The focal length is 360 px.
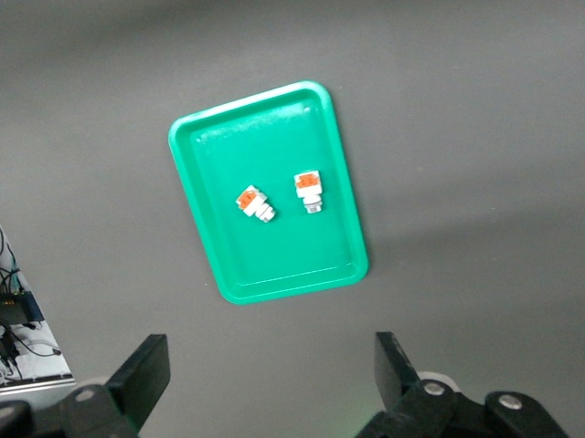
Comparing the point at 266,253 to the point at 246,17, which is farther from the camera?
the point at 266,253

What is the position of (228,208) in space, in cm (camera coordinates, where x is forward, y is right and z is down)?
(61.3, -11.4, -2.5)

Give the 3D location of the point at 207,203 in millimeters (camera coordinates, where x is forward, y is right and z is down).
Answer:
(604, -150, -32)

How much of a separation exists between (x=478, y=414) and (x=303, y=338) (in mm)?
590

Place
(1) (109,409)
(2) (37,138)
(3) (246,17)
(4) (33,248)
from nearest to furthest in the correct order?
(1) (109,409) < (3) (246,17) < (2) (37,138) < (4) (33,248)

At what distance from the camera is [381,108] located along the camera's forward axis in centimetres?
53.9

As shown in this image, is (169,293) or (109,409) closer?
(109,409)

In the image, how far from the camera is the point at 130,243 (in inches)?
25.88

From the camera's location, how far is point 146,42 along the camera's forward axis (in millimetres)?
555

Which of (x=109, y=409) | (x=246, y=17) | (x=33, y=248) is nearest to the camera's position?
(x=109, y=409)

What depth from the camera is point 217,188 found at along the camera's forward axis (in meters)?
0.605

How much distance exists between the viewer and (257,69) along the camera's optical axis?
546 mm

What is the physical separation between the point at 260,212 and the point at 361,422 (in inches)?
18.74

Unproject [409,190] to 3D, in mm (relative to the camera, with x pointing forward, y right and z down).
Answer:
(567, 182, -52)

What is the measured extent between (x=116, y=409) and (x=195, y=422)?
0.782 m

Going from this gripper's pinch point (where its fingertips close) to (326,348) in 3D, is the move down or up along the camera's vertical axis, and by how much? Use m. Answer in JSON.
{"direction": "down", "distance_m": 0.174}

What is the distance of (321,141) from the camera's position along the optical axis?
0.562 meters

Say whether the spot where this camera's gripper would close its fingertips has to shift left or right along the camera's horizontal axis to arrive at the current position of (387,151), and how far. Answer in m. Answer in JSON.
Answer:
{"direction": "right", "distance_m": 0.154}

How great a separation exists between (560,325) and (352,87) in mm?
530

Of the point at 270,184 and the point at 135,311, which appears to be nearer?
the point at 270,184

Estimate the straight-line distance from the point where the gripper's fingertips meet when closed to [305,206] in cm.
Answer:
41.5

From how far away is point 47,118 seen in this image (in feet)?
2.002

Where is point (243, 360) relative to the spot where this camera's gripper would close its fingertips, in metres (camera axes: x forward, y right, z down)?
(0.533, -0.092, 0.211)

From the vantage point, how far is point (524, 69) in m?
0.500

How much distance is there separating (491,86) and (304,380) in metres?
0.603

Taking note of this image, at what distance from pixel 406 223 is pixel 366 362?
280 millimetres

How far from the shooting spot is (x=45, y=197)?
653 mm
